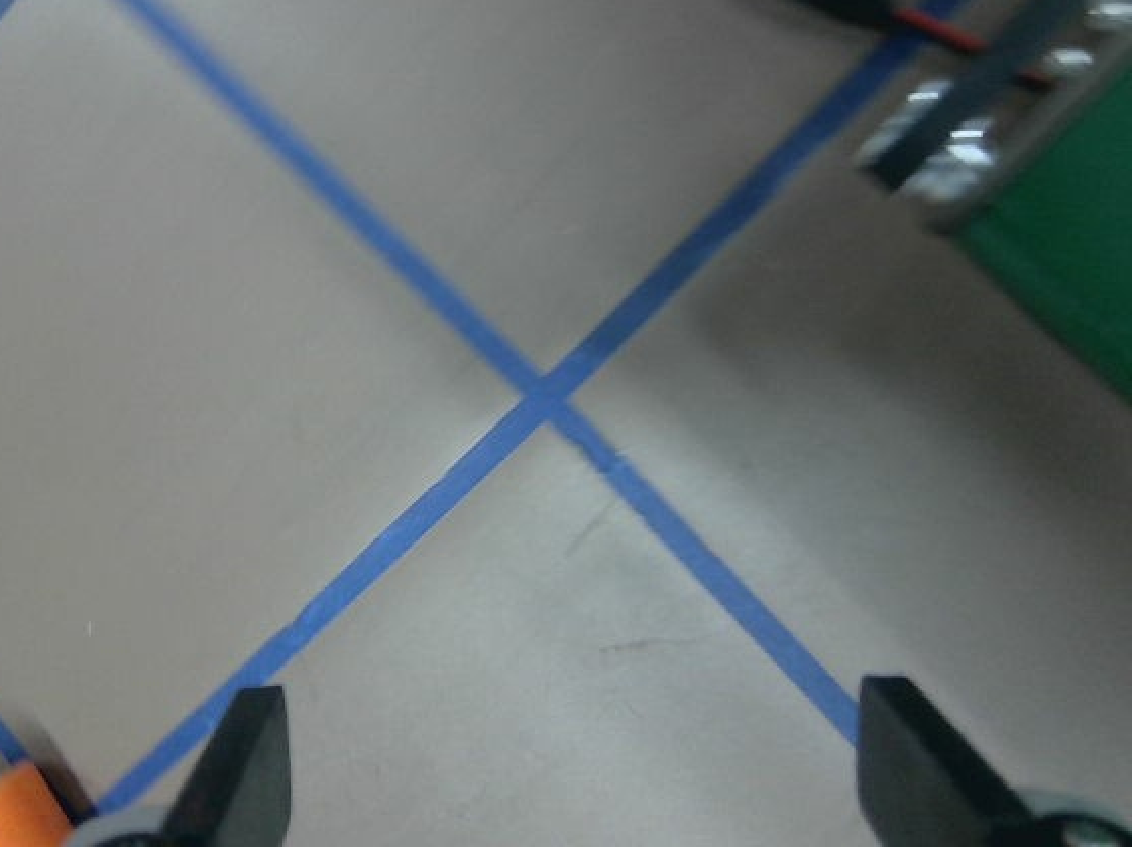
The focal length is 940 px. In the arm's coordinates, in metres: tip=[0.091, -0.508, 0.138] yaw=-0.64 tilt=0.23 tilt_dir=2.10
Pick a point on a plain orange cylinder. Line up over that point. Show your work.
Plain orange cylinder: at (13, 811)
Where the gripper would land: (629, 531)
Gap right in the picture ≈ -0.223 m
Gap up in the picture ≈ -0.105 m
Picture right, in the arm's axes = (cos(yaw), sin(yaw)) = (cos(-0.64), sin(-0.64)) = (0.802, -0.597)
Picture up, in the arm's axes = (-sin(yaw), cos(yaw)) = (0.597, 0.802)
Move = gap right × picture right + gap up × picture up = -0.223 × (0.802, -0.597) + (-0.105) × (0.597, 0.802) = (-0.242, 0.049) m
Goal = tip + move = (0.091, -0.508) + (-0.242, 0.049) = (-0.151, -0.459) m
Distance to move = √((-0.242)² + 0.049²) = 0.247 m
Already lined up (within 0.02 m)? 0.247 ≥ 0.02, so no
